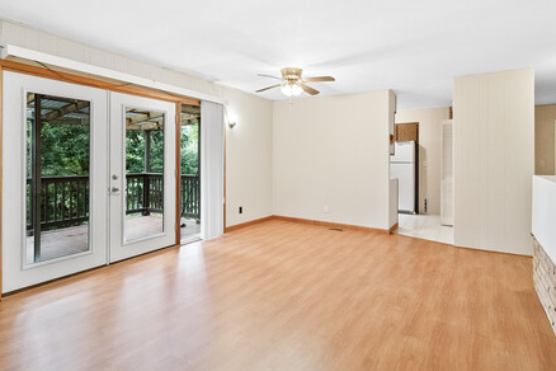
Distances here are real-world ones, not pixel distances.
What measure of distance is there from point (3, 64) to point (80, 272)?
2.25 metres

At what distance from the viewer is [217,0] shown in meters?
2.36

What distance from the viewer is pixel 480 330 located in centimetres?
234

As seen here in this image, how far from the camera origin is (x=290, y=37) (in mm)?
3057

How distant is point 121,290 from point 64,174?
1421 millimetres

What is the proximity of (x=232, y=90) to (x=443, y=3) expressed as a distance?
3833 millimetres

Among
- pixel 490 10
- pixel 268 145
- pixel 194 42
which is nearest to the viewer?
pixel 490 10

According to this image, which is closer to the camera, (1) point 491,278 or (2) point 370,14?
(2) point 370,14

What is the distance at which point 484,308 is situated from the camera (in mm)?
2707

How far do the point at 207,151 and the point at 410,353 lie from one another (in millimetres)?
3902

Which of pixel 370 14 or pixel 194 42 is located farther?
pixel 194 42

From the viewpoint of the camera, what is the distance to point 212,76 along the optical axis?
467 cm

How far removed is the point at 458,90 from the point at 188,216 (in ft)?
18.1

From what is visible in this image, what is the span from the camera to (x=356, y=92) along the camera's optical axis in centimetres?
543

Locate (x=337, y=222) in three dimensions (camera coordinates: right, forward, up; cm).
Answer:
(118, 595, -71)

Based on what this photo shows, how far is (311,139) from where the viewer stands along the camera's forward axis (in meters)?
6.08

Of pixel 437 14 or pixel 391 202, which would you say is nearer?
pixel 437 14

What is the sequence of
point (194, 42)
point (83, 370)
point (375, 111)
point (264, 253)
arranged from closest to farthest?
point (83, 370), point (194, 42), point (264, 253), point (375, 111)

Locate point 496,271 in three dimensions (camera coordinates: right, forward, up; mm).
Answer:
(2616, 3568, -1000)

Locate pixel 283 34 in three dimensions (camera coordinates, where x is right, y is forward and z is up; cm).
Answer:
(7, 300, 158)

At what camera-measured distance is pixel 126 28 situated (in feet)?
9.66

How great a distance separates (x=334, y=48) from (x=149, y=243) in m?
3.50

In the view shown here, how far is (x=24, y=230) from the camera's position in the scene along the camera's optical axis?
10.1 ft
